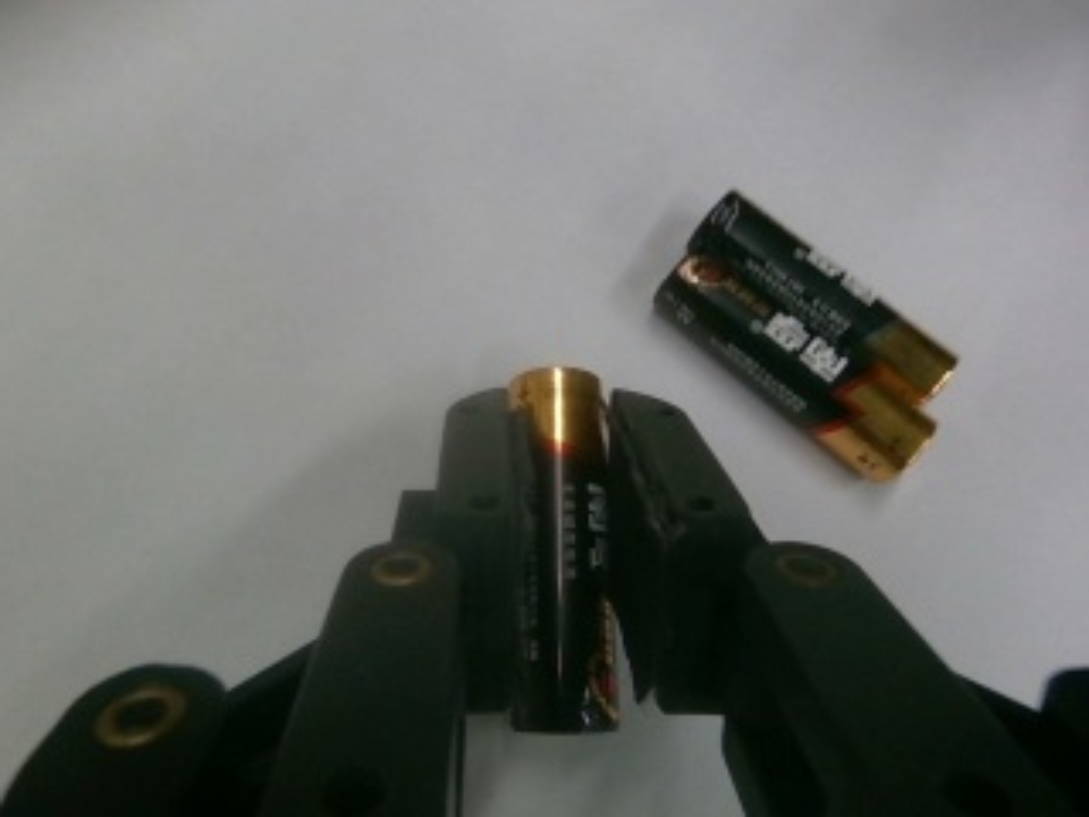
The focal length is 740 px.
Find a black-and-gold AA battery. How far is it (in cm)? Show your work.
Location: (563, 692)
Edge pixels: (561, 369), (565, 729)
Span in pixels = √((565 - 561)² + (729 - 369)²) = 360 px
True span ≈ 4.4 cm
Depth = focal length × true span / span in pixels = 740 × 4.4 / 360 = 9.0 cm
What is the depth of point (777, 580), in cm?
6.7
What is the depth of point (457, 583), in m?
0.069
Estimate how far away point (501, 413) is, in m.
0.097
